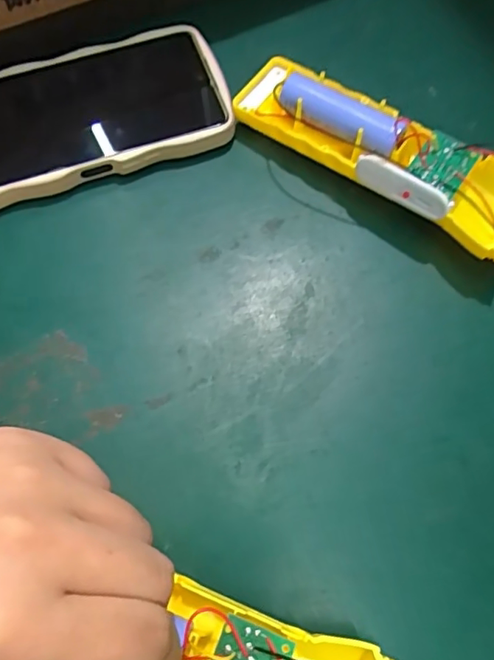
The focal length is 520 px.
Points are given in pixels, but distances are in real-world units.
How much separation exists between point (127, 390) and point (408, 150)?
0.18m

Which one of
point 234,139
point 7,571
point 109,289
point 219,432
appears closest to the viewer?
point 7,571

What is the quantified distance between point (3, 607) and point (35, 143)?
30.7 cm

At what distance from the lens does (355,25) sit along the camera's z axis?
326 mm

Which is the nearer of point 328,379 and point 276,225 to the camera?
point 328,379

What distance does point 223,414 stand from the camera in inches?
9.30

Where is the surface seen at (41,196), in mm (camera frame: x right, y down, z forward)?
(-108, -70, 277)

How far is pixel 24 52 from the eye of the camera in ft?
0.97

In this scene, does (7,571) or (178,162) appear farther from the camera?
(178,162)

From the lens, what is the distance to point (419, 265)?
0.26m

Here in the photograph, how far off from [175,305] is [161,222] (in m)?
0.05

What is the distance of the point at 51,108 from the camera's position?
32.9 cm

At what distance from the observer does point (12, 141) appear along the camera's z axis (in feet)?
1.11

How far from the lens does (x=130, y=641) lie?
0.427 ft

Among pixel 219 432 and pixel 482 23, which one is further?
pixel 482 23

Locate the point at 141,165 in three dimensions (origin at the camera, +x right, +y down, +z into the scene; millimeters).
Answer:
(-56, -87, 281)

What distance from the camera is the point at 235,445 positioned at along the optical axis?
0.23 metres

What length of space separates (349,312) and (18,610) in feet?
0.61

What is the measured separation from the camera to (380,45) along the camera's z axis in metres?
0.32

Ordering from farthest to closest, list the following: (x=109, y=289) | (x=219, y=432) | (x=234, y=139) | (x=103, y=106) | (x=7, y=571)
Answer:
1. (x=103, y=106)
2. (x=234, y=139)
3. (x=109, y=289)
4. (x=219, y=432)
5. (x=7, y=571)

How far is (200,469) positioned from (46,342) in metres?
0.10

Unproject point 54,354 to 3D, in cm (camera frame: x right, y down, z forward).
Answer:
(-9.1, 1.2, 24.6)

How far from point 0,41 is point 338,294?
0.750 ft
